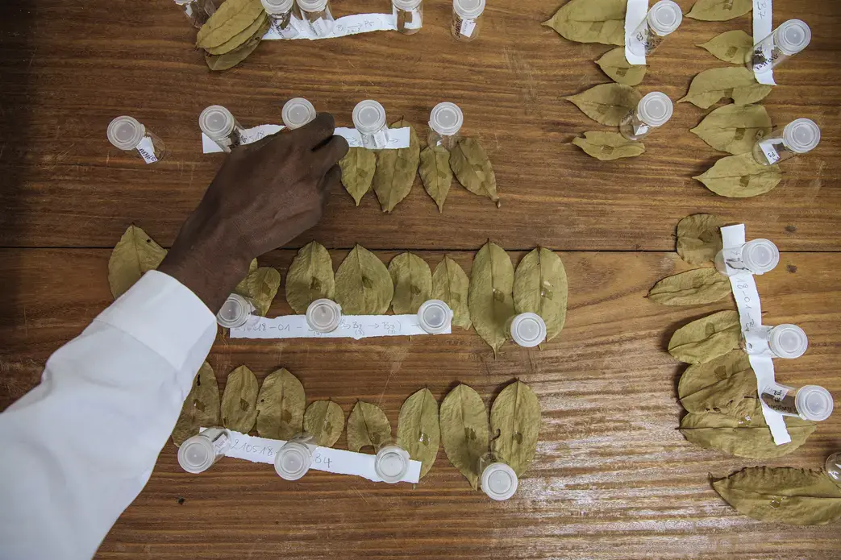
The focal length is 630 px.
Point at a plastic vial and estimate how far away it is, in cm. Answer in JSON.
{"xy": [800, 401], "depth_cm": 45.5}
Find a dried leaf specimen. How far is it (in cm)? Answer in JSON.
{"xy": [491, 294], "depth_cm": 47.4}
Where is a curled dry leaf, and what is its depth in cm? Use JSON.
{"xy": [464, 430], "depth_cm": 46.4}
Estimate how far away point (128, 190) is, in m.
0.490
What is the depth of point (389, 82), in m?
0.505
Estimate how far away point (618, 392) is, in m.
0.477
